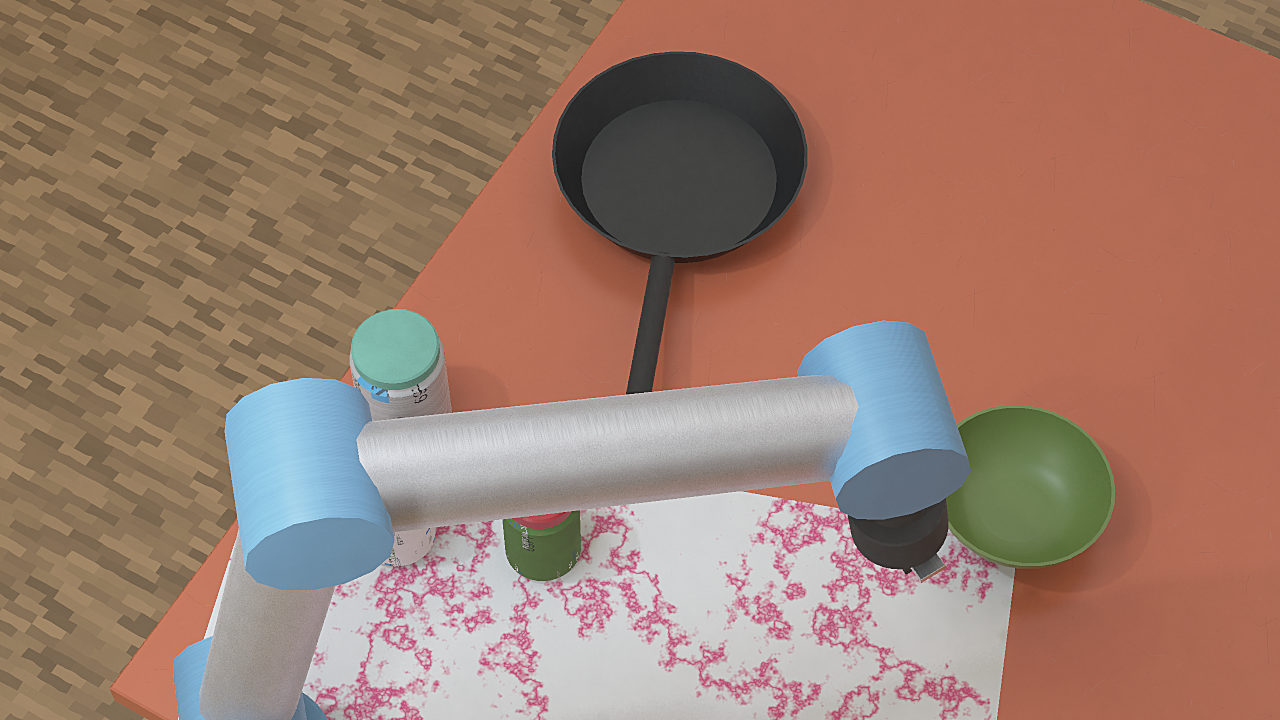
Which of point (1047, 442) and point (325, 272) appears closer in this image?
point (1047, 442)

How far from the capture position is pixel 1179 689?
191.5 cm

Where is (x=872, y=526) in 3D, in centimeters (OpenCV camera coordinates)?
(17.4, 12.4, 171.0)

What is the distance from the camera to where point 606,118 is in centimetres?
221.3

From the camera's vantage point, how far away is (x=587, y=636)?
1937mm

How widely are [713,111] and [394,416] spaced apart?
1.593ft

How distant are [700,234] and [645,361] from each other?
0.649 ft

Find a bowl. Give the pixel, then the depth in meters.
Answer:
(1030,488), 2.009 meters

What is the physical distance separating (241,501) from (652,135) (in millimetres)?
844

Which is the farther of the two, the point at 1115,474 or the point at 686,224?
the point at 686,224

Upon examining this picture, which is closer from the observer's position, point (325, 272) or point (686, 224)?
point (686, 224)

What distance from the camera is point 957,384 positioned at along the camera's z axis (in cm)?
206.9

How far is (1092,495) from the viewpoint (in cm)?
198.0

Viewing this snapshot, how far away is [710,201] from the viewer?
2.168 metres

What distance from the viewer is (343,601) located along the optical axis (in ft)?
6.407

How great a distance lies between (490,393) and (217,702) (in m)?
0.460

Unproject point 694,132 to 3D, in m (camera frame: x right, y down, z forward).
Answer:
(0.053, -0.219, 2.211)

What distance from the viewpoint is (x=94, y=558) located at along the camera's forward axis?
3.007 metres
